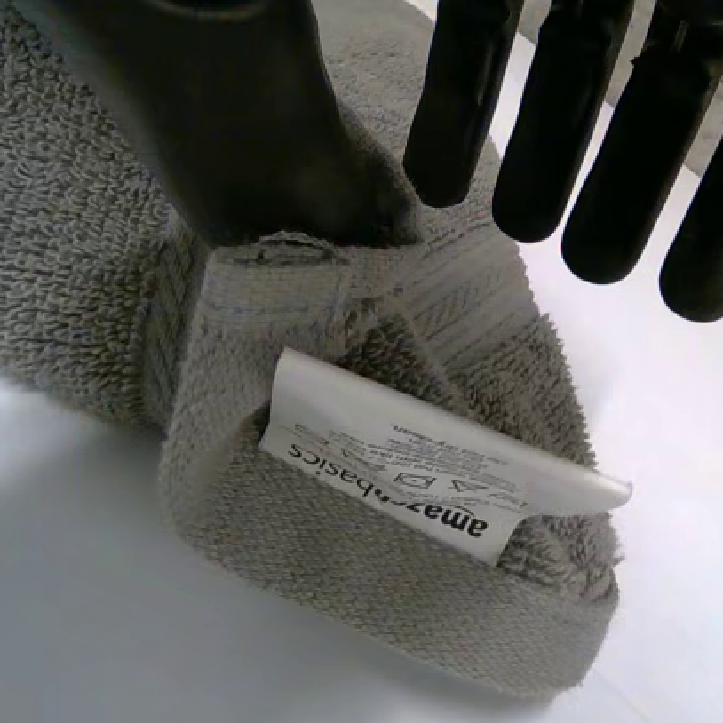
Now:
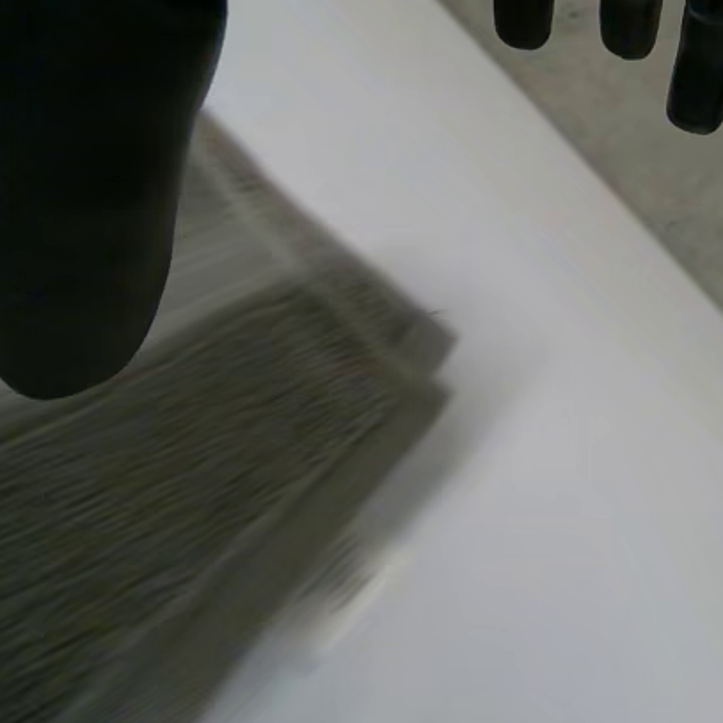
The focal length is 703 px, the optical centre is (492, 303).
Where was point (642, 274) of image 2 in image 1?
out of view
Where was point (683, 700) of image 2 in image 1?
out of view
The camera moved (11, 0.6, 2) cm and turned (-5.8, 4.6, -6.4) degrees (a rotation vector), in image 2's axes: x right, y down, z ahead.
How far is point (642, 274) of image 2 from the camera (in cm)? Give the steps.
Match in image 1: out of view, so can't triangulate
Depth ≈ 54.1 cm
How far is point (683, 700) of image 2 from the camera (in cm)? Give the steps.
Match in image 1: out of view, so can't triangulate
Depth ≈ 27.1 cm
